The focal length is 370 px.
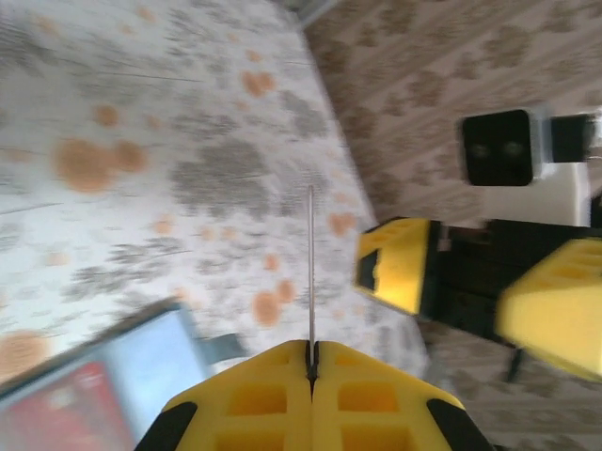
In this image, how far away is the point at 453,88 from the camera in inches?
24.54

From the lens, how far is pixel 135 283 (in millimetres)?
291

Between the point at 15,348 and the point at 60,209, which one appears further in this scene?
the point at 60,209

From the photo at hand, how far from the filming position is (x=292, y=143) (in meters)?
0.540

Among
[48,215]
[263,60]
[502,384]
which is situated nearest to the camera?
[48,215]

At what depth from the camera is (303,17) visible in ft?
2.363

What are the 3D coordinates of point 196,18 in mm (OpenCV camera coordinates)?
(-134, -259, 451)

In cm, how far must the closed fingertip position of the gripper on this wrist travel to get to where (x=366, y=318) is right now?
48.4

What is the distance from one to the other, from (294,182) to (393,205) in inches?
11.14

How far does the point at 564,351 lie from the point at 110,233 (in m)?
0.294

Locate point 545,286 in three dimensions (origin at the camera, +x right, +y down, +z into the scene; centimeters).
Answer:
(8.2, 2.1, 12.4)

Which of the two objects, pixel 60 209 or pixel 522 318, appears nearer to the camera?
pixel 522 318

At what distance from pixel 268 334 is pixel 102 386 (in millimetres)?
176

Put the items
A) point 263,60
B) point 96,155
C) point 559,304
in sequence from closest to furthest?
point 559,304
point 96,155
point 263,60

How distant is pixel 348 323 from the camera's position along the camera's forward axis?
514mm

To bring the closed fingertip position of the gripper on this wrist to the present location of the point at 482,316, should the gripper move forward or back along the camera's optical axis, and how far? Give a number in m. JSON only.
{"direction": "forward", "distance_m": 0.110}

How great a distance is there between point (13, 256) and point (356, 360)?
0.251 m

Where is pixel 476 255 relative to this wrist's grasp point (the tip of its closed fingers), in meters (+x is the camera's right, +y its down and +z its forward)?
(0.099, -0.017, 0.119)

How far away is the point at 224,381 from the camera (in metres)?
0.070

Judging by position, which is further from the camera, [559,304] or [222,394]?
[559,304]

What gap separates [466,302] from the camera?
0.696 ft

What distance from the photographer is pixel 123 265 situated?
11.32 inches

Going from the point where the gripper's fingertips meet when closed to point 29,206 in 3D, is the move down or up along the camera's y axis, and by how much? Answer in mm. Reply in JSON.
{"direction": "up", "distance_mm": 48}

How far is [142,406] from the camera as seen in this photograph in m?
0.257

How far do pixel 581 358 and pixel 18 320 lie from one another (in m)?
0.289

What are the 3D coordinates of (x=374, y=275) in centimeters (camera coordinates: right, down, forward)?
(3.6, 2.5, 18.7)
